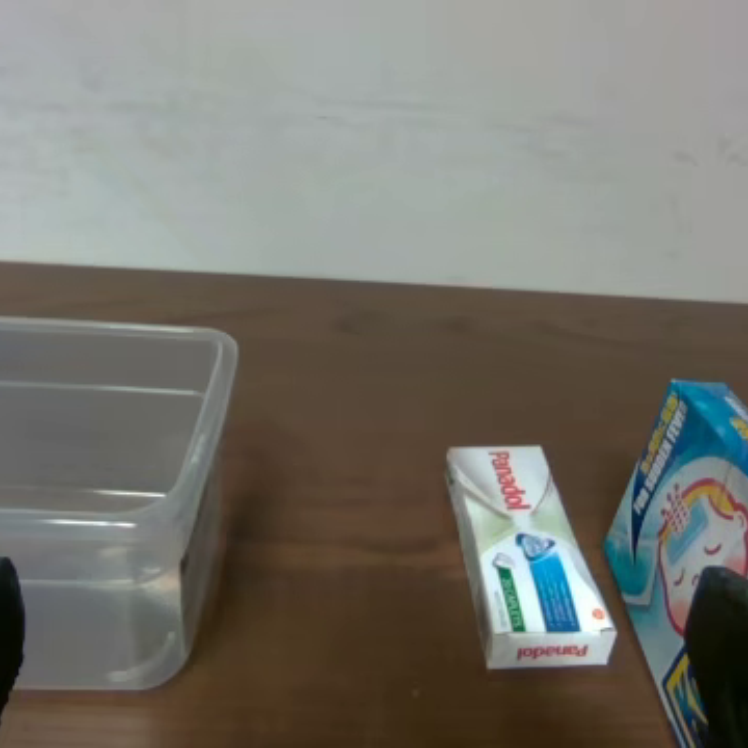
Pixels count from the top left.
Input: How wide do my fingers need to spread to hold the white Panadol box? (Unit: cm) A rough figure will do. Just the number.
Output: 5
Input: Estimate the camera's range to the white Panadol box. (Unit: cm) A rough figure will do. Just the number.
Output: 27
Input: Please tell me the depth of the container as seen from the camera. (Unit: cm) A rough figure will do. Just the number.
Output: 34
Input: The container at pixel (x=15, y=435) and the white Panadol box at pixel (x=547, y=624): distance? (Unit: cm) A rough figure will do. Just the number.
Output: 27
